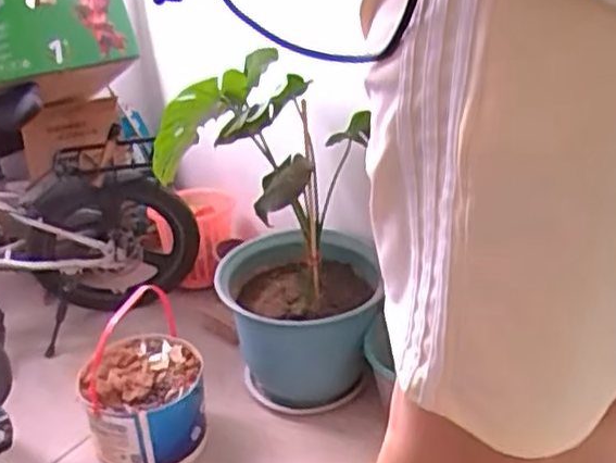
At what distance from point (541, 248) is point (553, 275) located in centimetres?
2.0

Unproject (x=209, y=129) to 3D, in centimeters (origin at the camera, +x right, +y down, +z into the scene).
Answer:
(-27.3, -28.0, 209.4)

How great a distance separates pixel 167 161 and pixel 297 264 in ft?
1.501

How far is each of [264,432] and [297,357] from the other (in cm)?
20.6

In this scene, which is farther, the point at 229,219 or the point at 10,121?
the point at 229,219

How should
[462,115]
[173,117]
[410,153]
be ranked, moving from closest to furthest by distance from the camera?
[462,115] < [410,153] < [173,117]

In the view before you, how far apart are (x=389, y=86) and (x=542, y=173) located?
11.0 centimetres

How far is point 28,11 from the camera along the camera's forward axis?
1.977 meters

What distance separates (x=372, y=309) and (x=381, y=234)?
140.1 cm

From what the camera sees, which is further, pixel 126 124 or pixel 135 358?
pixel 126 124

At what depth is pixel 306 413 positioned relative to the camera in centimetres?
198.2

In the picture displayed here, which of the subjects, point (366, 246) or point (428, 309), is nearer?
point (428, 309)

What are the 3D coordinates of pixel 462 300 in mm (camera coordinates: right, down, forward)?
(84, 37, 421)

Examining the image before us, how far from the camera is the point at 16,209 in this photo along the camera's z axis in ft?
7.067

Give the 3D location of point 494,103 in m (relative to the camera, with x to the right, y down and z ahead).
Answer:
(0.085, -0.058, 0.348)

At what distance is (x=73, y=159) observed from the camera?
7.275ft

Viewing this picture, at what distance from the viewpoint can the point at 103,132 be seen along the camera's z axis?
2328 millimetres

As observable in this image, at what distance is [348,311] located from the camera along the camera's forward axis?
187.8 cm

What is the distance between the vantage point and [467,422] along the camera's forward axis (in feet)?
1.466

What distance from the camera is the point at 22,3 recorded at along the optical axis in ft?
6.505

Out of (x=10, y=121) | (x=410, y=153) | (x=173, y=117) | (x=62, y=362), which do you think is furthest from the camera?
(x=62, y=362)

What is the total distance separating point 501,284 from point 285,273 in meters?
1.717

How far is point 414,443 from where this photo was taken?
1.975ft
